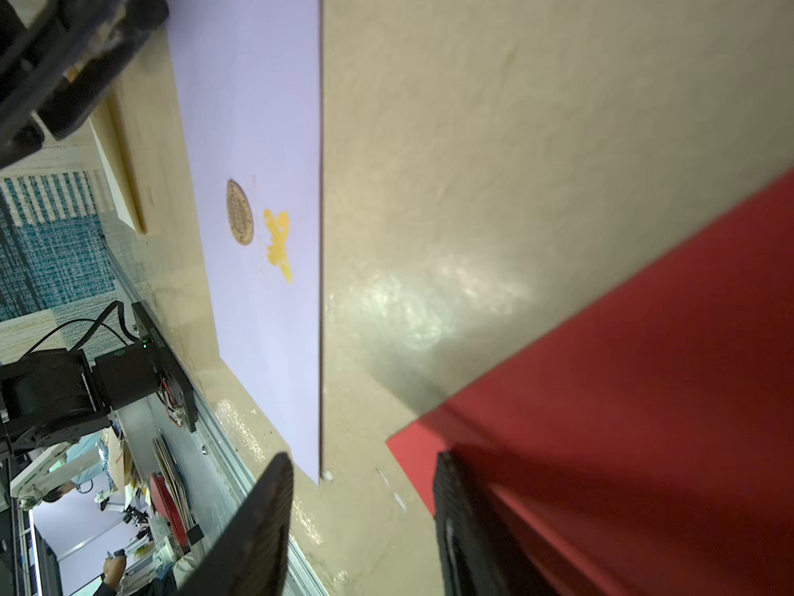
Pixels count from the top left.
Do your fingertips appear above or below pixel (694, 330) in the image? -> below
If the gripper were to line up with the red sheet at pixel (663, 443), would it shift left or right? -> right
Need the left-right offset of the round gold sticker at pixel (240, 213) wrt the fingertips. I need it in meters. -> left: 0.054
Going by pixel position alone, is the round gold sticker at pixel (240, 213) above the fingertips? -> yes
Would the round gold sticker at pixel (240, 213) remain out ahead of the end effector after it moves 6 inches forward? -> no
